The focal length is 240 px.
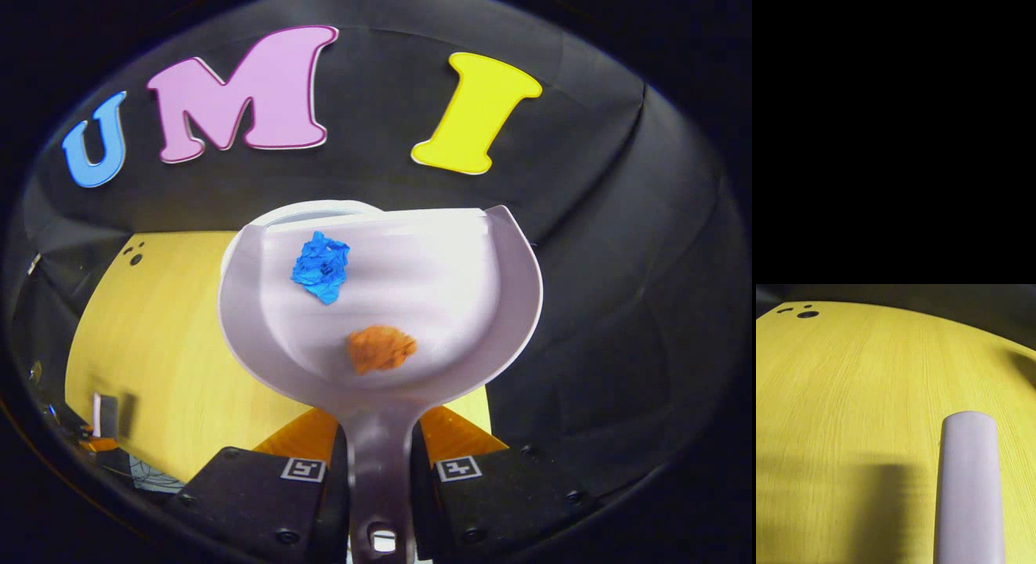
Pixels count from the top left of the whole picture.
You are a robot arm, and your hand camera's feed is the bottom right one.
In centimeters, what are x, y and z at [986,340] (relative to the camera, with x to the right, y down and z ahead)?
(22.0, -26.7, 57.2)

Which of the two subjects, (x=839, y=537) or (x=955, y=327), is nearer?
(x=839, y=537)

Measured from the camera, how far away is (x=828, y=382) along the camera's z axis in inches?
12.60

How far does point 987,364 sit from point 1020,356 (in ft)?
0.596

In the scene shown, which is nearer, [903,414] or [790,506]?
[790,506]

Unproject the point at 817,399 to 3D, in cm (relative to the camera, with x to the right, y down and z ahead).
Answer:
(-10.3, -3.9, 29.5)

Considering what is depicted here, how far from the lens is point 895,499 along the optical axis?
0.220m

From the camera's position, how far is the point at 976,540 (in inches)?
3.52

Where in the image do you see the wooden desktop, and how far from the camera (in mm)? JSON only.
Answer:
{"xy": [791, 460], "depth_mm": 229}

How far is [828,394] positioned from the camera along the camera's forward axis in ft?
0.998

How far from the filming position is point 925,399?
335 millimetres

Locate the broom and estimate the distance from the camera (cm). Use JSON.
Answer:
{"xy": [968, 511], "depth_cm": 10.0}

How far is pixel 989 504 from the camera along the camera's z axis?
0.101 meters

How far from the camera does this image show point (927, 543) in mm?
190

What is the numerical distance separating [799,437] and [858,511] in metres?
0.114

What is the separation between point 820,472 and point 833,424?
0.069m

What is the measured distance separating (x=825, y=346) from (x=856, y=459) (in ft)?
0.848

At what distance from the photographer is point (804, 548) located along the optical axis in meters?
0.170

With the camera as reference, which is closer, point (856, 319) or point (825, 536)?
point (825, 536)
